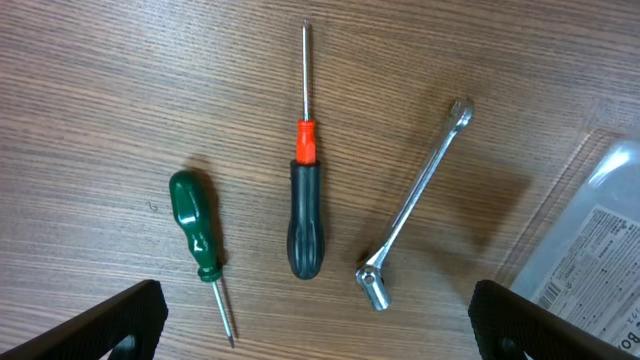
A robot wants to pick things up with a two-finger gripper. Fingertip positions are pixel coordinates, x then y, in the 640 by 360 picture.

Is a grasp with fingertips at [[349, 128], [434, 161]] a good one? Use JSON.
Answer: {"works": false, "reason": "misses"}

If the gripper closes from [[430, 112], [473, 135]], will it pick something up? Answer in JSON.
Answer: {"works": true}

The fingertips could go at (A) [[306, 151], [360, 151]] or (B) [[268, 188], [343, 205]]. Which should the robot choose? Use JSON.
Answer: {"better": "B", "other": "finger_hits_object"}

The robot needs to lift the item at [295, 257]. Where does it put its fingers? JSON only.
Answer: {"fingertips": [[271, 200], [338, 200]]}

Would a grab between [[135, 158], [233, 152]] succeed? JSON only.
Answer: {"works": false, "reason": "slips"}

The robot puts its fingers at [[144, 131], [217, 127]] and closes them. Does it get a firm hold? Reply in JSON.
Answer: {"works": false, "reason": "misses"}

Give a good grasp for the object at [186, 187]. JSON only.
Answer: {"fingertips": [[167, 226], [232, 222]]}

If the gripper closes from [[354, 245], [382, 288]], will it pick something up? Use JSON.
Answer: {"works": false, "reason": "finger_hits_object"}

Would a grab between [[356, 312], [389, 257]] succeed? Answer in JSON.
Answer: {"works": false, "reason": "slips"}

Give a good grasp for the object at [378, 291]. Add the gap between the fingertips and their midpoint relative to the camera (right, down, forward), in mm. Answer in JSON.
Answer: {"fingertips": [[343, 262], [398, 268]], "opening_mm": 37, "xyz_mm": [33, 56, 217]}

